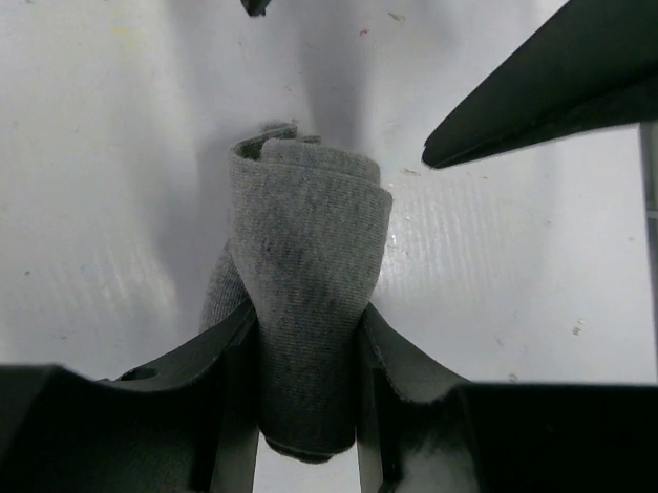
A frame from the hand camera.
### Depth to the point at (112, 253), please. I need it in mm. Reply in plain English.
Approximately 143 mm.

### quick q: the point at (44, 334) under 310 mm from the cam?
Yes.

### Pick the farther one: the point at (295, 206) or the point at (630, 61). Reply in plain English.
The farther one is the point at (295, 206).

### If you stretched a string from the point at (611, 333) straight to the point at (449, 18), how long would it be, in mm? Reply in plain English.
They're about 165 mm apart.

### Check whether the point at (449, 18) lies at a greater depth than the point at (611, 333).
No.

